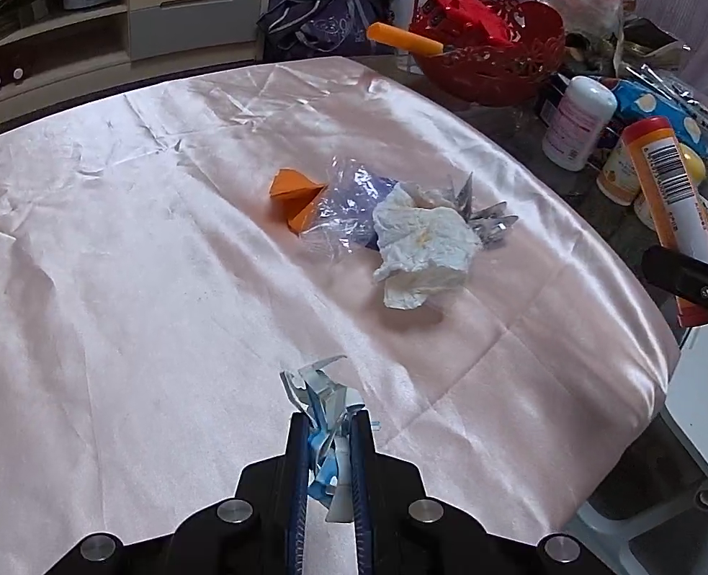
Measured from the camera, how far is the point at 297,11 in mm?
1332

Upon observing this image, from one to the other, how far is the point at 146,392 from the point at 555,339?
254 millimetres

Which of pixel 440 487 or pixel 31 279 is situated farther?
pixel 31 279

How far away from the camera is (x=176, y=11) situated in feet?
3.753

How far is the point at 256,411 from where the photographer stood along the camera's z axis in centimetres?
20.8

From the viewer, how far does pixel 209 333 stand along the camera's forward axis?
0.233 metres

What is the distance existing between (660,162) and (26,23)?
1580mm

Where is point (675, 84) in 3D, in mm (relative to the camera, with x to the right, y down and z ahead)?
(445, -286, 445)

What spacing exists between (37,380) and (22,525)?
0.080 metres

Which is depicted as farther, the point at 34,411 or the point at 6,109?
the point at 6,109

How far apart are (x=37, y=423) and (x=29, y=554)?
0.069 meters

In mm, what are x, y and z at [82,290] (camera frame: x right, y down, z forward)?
(-164, 0, 232)

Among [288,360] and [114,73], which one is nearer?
[288,360]

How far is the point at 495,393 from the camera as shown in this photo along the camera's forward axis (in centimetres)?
24.2

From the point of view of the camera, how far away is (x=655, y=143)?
0.538ft

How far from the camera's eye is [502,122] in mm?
508

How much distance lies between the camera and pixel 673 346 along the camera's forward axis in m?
0.294
